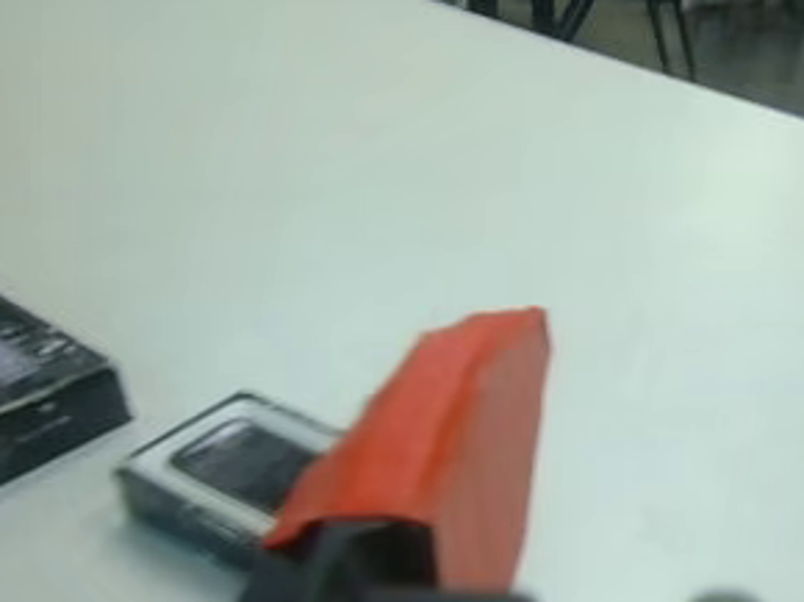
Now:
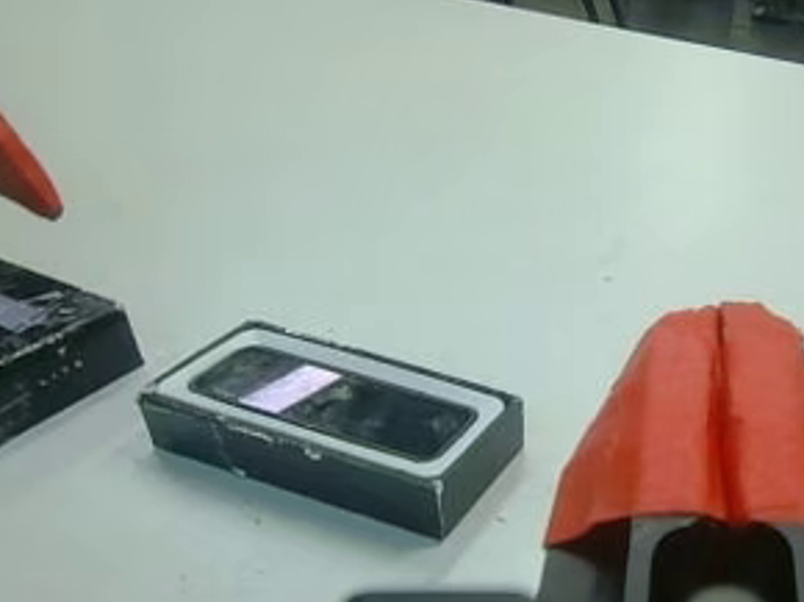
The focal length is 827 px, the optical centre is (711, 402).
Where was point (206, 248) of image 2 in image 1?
[221, 290]
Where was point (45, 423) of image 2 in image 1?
[24, 477]
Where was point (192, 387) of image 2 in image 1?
[171, 462]
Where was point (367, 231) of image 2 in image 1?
[385, 286]
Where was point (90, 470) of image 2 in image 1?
[56, 537]
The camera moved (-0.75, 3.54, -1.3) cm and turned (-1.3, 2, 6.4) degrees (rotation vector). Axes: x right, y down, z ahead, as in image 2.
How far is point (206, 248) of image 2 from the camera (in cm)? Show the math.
In image 1: (221, 290)
Lens distortion: small
With the camera's turn undone = (221, 290) rotated by (1.3, -2, -6.4) degrees = (169, 327)
Shift in y = 327 - 248 = 79 px
Pixels from centre = 327 - 402 = -75 px
Depth = (focal length × move down - pixels from centre × move ahead) / shift = (827 × 3.54 - (-75) × (-1.3)) / 79 = (2927.58 - 97.5) / 79 = 2830.08 / 79 = 35.8 cm
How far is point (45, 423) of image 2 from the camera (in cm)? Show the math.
In image 1: (24, 477)
Lens distortion: small
With the camera's turn undone = (24, 477) rotated by (1.3, -2, -6.4) degrees = (-12, 540)
Shift in y = 540 - 423 = 117 px
Pixels from centre = 540 - 402 = 138 px
Depth = (focal length × move down - pixels from centre × move ahead) / shift = (827 × 3.54 - 138 × (-1.3)) / 117 = (2927.58 - (-179.4)) / 117 = 3106.98 / 117 = 26.6 cm
